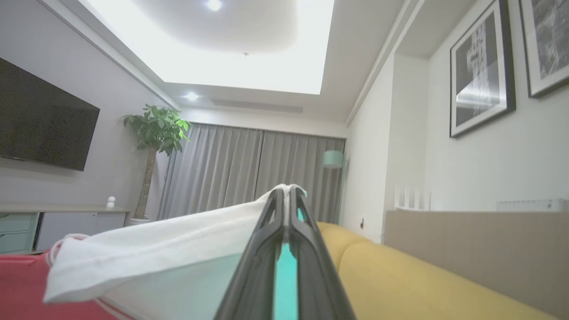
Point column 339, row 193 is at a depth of 357 centimeters.
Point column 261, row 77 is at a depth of 287 centimeters.
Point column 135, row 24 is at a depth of 222 centimeters.
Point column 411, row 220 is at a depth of 120 centimeters.
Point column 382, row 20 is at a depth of 172 centimeters.
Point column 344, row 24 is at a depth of 183 centimeters.
